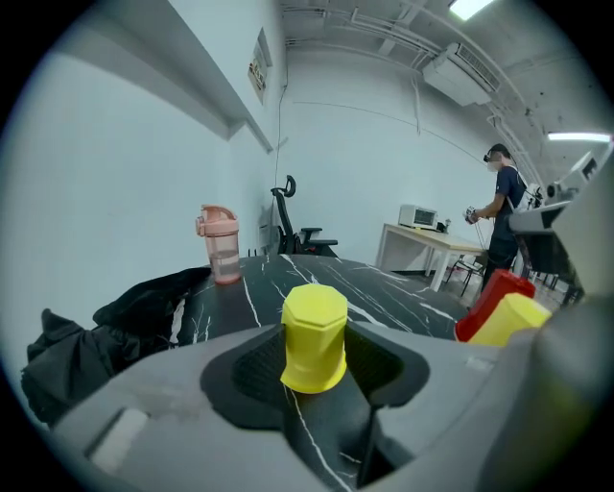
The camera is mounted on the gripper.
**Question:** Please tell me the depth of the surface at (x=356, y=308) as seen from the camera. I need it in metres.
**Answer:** about 0.264 m

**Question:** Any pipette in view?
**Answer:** no

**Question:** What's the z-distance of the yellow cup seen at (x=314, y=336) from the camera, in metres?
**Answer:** about 0.097 m

